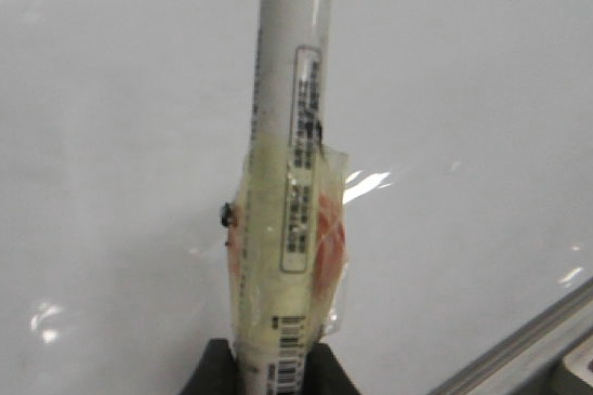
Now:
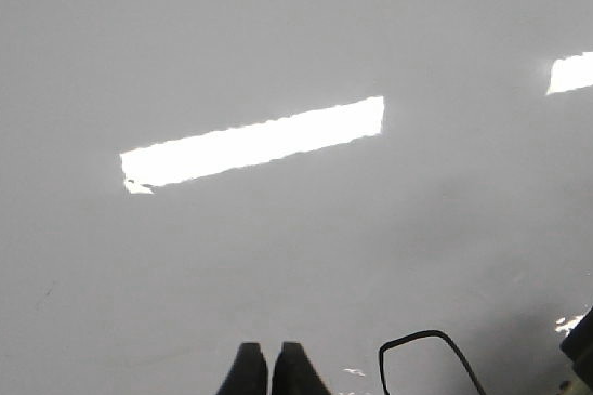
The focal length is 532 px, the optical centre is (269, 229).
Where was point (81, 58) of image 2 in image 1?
out of view
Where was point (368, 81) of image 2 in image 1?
out of view
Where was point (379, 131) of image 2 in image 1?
out of view
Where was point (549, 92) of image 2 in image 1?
out of view
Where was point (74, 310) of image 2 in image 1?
out of view
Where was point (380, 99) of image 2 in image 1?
out of view
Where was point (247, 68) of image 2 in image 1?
out of view
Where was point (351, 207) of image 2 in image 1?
out of view
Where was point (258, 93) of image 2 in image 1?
out of view
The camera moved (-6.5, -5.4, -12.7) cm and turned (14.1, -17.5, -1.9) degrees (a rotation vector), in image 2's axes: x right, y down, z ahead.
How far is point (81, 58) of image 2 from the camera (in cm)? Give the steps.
Same point in image 1: out of view, so can't triangulate
Estimated depth ≈ 33.1 cm
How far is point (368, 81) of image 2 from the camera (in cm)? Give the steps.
Same point in image 1: out of view, so can't triangulate
Estimated depth ≈ 35.9 cm
